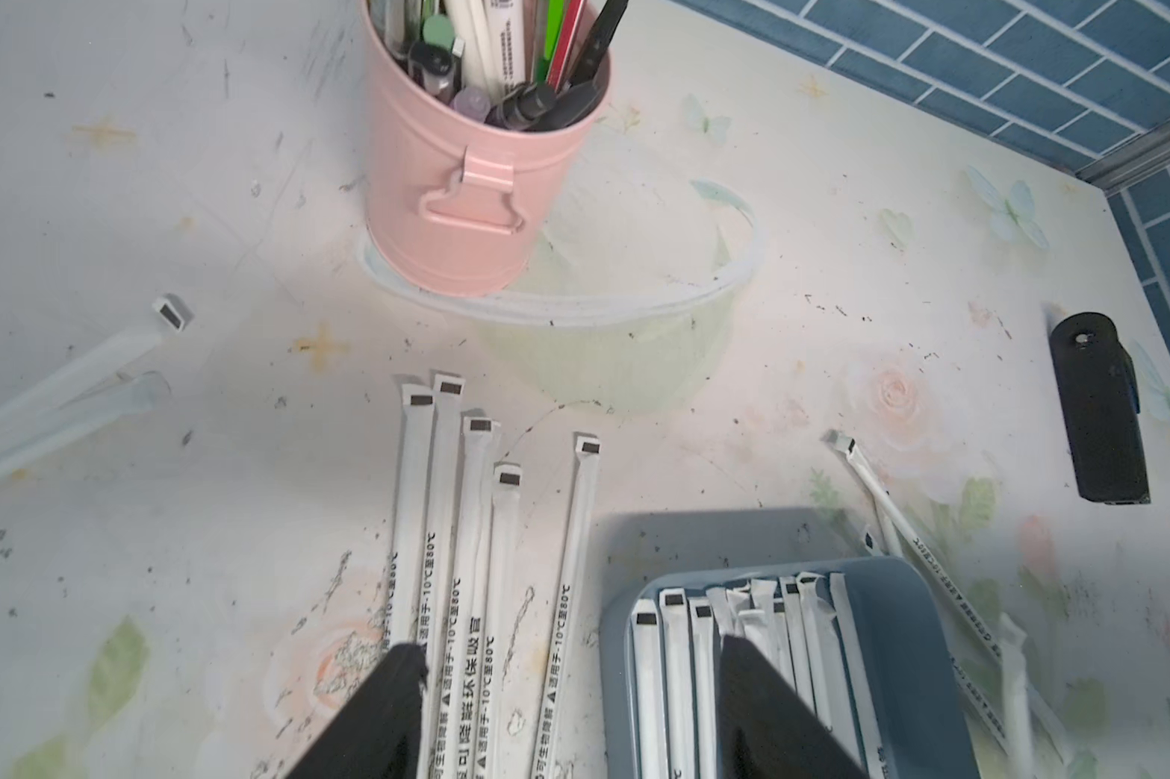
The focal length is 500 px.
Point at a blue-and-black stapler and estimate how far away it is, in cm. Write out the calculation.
Location: (1097, 410)
Endpoints: (1083, 312), (1120, 504)
Apparent size = sqrt((1120 - 1083)^2 + (504 - 312)^2) = 196 px
Real size ≈ 16.0 cm
Distance = focal length * real size / apparent size = 500 * 16.0 / 196 = 40.8 cm
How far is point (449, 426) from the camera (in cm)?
24.7
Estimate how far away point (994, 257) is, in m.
0.49
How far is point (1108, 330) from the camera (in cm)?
44.0
